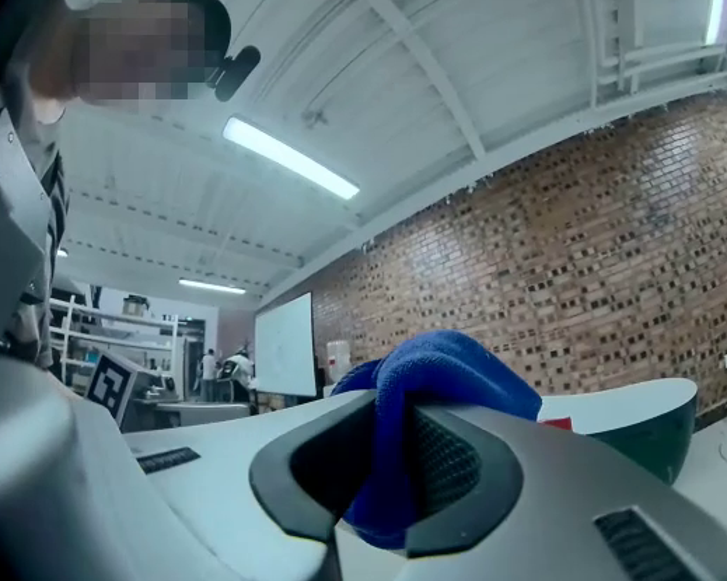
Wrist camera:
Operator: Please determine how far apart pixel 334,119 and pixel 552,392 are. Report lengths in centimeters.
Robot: Around 300.6 centimeters.
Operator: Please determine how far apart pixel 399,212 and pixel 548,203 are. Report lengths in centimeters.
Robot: Around 168.2 centimeters.
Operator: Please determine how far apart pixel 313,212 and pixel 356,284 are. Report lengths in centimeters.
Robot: Around 128.5 centimeters.
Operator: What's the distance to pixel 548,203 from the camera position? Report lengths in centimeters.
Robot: Around 134.8 centimeters.
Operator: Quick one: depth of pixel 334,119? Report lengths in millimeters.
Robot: Around 1702 millimeters.
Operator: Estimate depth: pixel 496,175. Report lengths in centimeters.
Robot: Around 172.4 centimeters.
